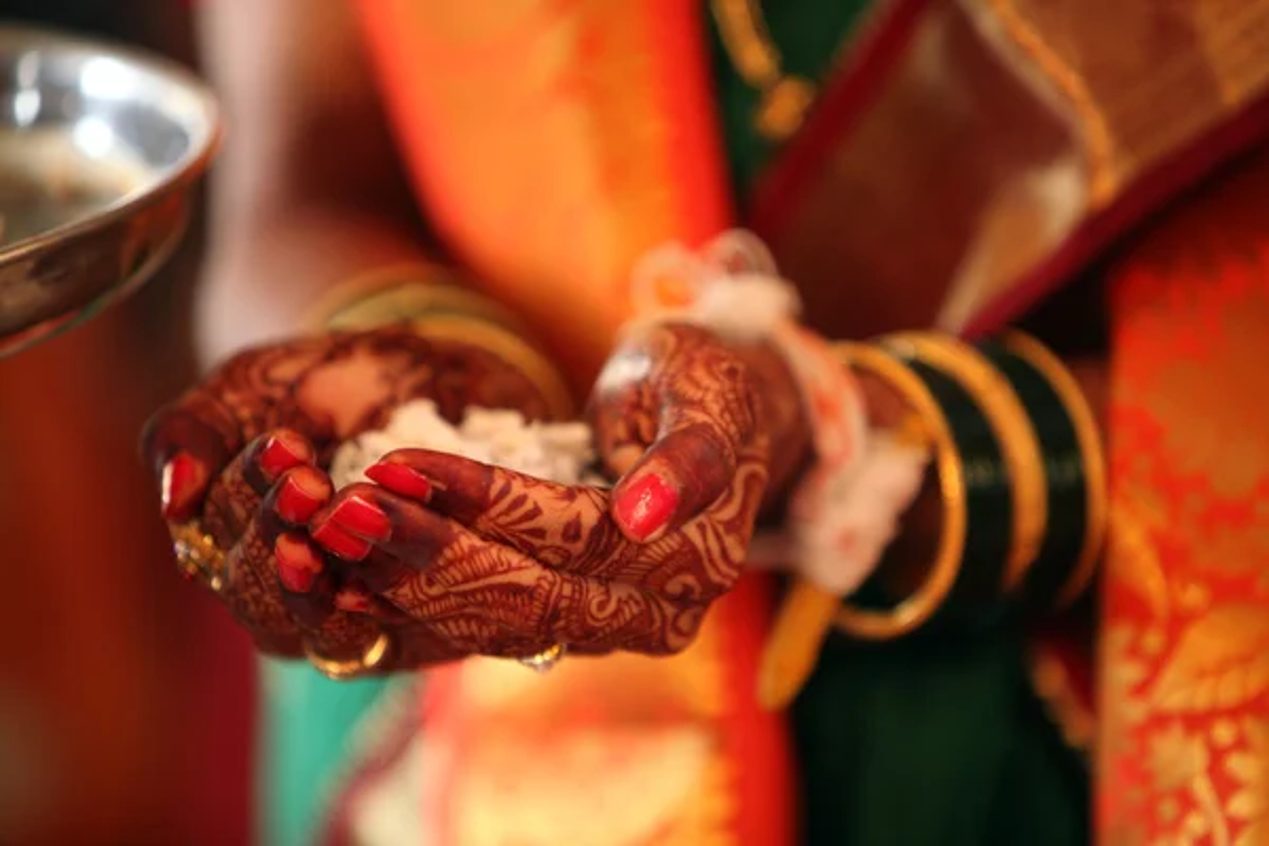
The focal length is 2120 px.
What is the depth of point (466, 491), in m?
0.390
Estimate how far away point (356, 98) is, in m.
0.651
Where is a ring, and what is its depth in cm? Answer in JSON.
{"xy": [350, 663], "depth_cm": 43.6}
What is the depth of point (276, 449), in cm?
39.9
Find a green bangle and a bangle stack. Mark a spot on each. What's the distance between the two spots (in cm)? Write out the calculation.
Green bangle: pixel (1054, 474), depth ≈ 50.1 cm
Bangle stack: pixel (988, 483), depth ≈ 49.6 cm
Difference across the image ≈ 1.6 cm
Depth difference = 50.1 − 49.6 = 0.5 cm
Total distance = √(difference across the image² + depth difference²) = √(1.6² + 0.5²) = 1.7 cm
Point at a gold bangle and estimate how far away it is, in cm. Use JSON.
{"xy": [948, 491], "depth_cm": 49.3}
